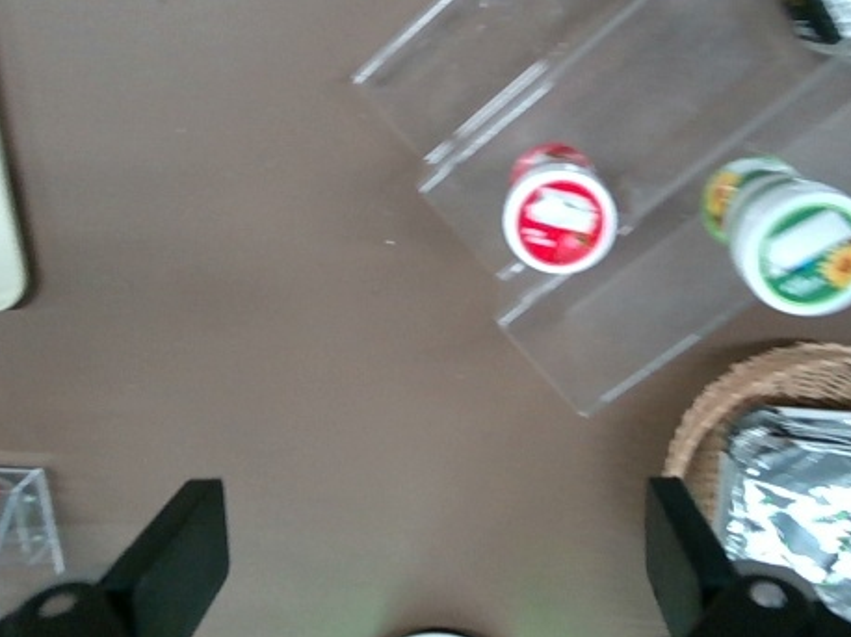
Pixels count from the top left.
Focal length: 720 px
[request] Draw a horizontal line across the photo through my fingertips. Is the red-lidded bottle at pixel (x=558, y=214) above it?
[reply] yes
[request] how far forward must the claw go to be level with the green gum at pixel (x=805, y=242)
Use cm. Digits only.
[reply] 14.7
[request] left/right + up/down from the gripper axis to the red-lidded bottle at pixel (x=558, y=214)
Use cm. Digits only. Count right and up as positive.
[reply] 4.6, 3.8
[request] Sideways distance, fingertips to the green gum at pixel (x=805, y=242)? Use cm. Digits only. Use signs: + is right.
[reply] 14.2
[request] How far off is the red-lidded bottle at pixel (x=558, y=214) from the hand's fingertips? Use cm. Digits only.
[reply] 22.0
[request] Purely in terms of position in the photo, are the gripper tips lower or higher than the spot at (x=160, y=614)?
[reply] higher
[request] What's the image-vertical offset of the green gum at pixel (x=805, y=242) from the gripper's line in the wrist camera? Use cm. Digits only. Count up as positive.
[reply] 3.3
